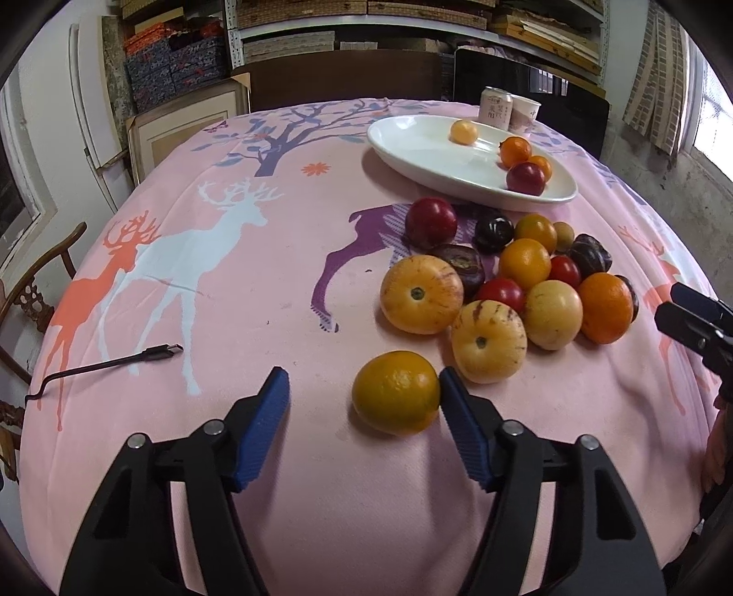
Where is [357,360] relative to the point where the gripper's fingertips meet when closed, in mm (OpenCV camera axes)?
(-2, -4, 15)

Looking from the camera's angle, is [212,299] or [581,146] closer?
[212,299]

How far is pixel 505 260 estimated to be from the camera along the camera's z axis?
0.533 ft

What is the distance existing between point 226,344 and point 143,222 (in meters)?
0.21

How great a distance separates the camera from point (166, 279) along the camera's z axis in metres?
0.18

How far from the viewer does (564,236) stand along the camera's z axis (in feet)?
0.63

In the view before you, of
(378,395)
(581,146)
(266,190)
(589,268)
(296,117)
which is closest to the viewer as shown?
(378,395)

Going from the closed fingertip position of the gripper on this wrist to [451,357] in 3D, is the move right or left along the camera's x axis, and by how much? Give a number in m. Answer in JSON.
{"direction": "right", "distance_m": 0.048}

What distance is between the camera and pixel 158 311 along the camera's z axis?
0.525 ft

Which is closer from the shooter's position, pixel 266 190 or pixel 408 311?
pixel 408 311

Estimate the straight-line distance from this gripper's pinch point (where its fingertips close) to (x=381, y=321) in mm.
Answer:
41

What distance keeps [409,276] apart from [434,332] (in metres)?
0.03

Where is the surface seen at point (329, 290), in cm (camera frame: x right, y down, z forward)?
(-2.0, -0.7, 17.6)

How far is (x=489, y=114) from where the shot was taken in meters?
0.41

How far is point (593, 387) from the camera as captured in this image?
124mm

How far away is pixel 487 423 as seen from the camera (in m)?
0.07

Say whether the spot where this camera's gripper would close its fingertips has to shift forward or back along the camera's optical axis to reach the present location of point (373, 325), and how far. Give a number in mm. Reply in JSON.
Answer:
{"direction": "forward", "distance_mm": 29}

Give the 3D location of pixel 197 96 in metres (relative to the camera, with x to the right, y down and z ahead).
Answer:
(-0.698, -0.872, 0.803)

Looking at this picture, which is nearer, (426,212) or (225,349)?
(225,349)

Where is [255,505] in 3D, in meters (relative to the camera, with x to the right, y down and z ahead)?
(-0.047, 0.090, 0.094)

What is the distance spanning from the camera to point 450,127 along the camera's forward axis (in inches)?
13.85

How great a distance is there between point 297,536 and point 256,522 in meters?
0.02

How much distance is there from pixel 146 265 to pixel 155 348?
9.9 centimetres

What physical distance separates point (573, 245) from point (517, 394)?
0.422 feet

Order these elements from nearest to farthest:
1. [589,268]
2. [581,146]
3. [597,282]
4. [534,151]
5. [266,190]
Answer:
1. [597,282]
2. [589,268]
3. [266,190]
4. [534,151]
5. [581,146]

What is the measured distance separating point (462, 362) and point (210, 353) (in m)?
0.14

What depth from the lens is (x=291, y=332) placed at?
0.16 m
